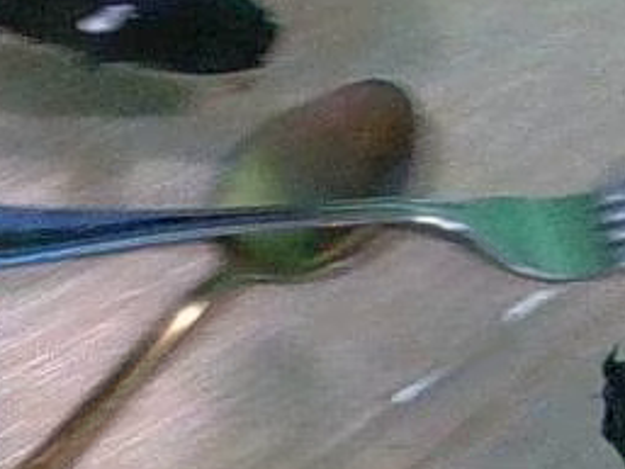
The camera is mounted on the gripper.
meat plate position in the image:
No meat plate visible
